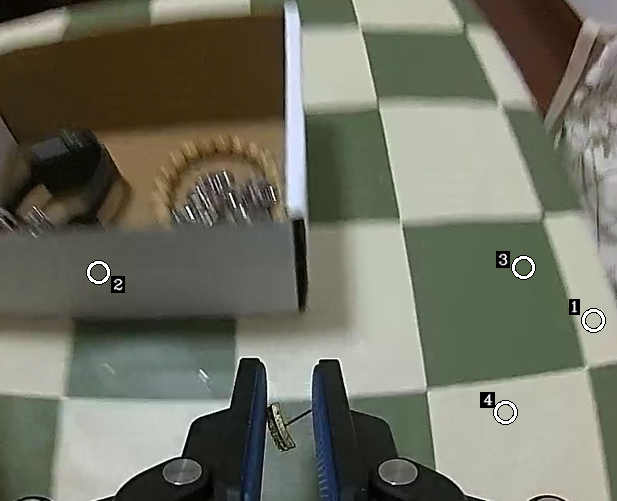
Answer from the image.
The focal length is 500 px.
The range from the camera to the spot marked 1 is 21 cm.
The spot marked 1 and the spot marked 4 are 7 cm apart.
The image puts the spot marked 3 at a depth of 22 cm.
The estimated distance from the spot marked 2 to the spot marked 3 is 19 cm.
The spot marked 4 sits 19 cm from the camera.
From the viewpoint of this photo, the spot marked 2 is 17 cm away.
